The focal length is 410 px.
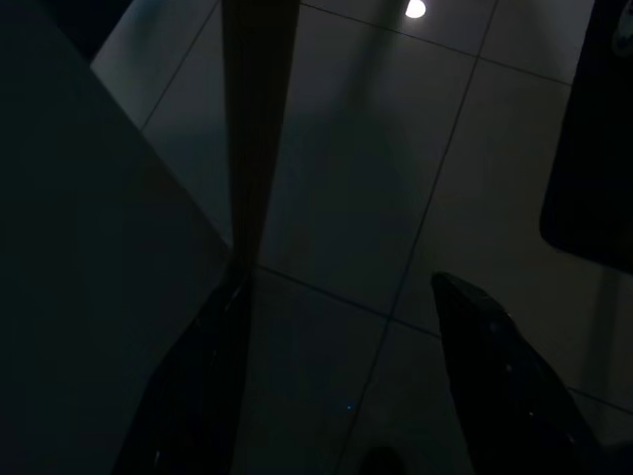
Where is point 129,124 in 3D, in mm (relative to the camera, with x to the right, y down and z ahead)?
(-151, -92, 329)

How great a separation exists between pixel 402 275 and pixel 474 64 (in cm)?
49.4

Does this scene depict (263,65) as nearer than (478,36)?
Yes

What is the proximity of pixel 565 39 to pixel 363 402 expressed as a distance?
865 mm

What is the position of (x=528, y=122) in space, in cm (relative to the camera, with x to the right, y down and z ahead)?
(43.4, -23.5, 82.9)

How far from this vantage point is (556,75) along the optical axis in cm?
85.3

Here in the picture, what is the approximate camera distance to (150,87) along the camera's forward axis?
85.9cm

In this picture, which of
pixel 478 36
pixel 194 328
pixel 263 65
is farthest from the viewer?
pixel 478 36

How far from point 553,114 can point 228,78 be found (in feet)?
2.515

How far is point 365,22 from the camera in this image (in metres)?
0.911

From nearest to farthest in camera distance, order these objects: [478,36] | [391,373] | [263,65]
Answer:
[263,65] → [391,373] → [478,36]

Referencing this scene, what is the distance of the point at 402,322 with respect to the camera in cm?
72.2

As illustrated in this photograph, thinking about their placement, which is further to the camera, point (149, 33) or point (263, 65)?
point (149, 33)

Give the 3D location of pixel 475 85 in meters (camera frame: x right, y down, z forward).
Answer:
(0.336, -0.322, 0.857)

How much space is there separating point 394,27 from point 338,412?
2.643 ft

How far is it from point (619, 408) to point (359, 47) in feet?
2.754

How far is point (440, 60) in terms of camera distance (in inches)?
34.55

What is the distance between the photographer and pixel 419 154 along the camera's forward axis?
32.25 inches

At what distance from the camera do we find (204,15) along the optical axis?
2.976ft

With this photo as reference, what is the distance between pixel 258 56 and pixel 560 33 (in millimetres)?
889

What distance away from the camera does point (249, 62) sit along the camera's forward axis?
286mm

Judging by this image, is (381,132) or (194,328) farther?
(381,132)

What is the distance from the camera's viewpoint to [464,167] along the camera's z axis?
0.809 m
